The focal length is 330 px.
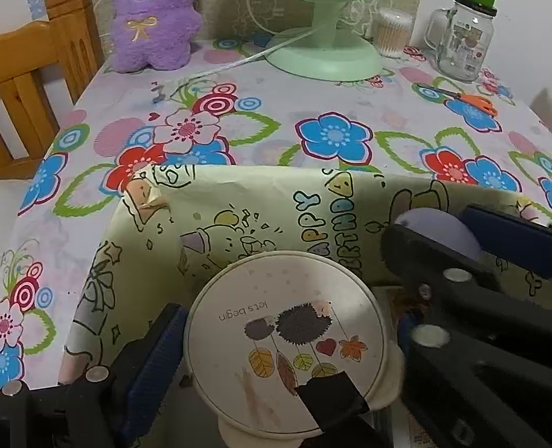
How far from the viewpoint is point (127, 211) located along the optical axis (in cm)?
12.1

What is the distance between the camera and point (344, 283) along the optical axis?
0.121m

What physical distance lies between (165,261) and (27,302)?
0.482 ft

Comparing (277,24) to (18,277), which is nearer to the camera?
(18,277)

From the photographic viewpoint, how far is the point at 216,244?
16.4cm

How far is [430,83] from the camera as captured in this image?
409 millimetres

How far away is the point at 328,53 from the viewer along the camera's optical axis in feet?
1.300

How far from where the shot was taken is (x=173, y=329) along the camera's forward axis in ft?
0.331

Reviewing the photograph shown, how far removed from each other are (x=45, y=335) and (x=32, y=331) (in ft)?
0.047

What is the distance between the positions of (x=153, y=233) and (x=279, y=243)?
60 millimetres

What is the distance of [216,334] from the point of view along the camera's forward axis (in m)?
0.110

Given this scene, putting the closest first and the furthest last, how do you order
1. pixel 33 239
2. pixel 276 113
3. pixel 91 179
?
pixel 33 239
pixel 91 179
pixel 276 113

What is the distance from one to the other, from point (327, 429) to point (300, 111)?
1.022ft

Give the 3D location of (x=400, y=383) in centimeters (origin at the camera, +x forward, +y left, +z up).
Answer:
(9.7, -4.2, -5.5)

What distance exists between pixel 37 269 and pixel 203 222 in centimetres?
16.8

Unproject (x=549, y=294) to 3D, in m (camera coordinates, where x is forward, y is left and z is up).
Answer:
(0.107, -0.124, -0.033)

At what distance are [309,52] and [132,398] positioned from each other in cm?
43.7

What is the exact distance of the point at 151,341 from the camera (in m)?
0.089

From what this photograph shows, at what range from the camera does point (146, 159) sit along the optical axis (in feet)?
0.933

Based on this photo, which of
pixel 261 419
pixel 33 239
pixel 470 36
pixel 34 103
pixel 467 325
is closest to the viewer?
pixel 467 325

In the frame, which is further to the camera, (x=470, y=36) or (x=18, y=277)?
(x=470, y=36)

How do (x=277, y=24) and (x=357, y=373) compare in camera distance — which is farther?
(x=277, y=24)

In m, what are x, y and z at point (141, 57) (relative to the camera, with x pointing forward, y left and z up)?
(0.382, 0.189, 0.229)
